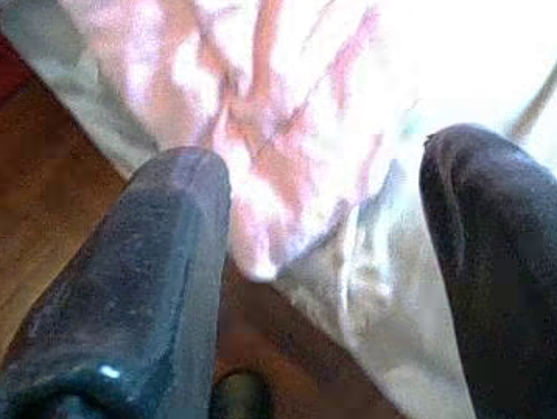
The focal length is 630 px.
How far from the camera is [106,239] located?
67 millimetres

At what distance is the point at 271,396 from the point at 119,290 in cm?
65.6

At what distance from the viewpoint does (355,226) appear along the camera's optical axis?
0.227 meters

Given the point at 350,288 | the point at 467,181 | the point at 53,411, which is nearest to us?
the point at 53,411

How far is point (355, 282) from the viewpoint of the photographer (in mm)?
234

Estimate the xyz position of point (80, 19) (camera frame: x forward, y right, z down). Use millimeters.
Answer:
(232, -72, -69)

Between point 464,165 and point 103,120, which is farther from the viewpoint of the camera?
point 103,120

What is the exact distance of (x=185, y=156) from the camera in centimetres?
8.8

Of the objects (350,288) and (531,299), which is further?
(350,288)

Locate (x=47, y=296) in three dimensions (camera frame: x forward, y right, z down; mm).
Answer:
(64, -23, 9)

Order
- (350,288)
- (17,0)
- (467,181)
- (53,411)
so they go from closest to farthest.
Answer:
(53,411), (467,181), (350,288), (17,0)

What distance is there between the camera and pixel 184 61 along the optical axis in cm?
21.7

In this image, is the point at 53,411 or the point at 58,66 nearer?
the point at 53,411

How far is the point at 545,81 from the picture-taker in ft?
0.831

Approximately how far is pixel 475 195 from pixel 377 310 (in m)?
0.166

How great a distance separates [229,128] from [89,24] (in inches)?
2.63

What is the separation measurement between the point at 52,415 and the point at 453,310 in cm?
5.4

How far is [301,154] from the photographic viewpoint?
21.1cm

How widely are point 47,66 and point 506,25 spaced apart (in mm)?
210

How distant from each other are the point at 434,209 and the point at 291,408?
2.065 ft

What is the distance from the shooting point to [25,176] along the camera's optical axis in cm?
71.4

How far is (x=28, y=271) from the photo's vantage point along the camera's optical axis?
2.303ft

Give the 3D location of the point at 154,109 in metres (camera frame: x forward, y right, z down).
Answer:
(0.221, -0.044, -0.035)
